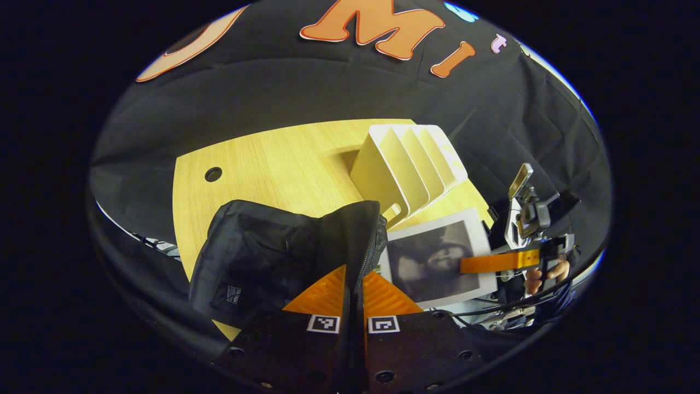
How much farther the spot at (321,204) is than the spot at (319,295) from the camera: 0.350 m.
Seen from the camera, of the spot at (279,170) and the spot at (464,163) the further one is the spot at (464,163).
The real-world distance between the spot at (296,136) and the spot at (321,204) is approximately 0.296 m.
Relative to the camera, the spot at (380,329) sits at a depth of 0.058 m.
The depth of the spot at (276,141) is 0.503 m.
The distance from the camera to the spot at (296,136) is 0.539 m.
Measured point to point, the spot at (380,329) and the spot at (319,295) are 0.050 m apart.
